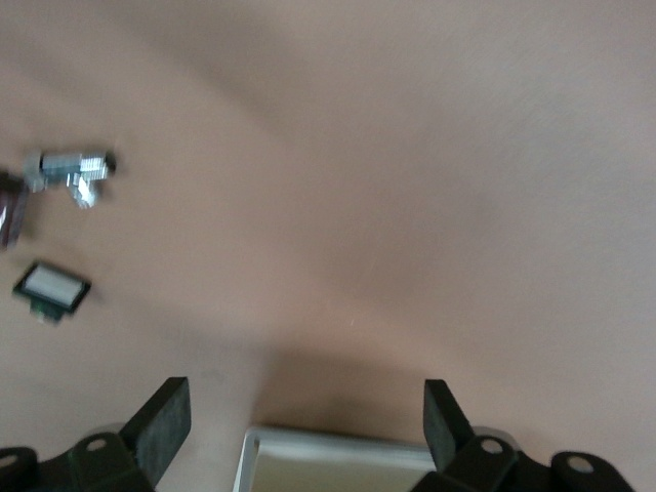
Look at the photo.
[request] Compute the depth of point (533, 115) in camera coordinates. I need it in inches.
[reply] Roughly 10.5 in
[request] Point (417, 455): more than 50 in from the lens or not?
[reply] Nope
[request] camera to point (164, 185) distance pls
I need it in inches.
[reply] Roughly 11.9 in
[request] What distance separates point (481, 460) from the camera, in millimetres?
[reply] Roughly 99 mm
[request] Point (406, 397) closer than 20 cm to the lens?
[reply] Nope
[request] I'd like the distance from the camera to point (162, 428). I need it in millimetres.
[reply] Roughly 127 mm
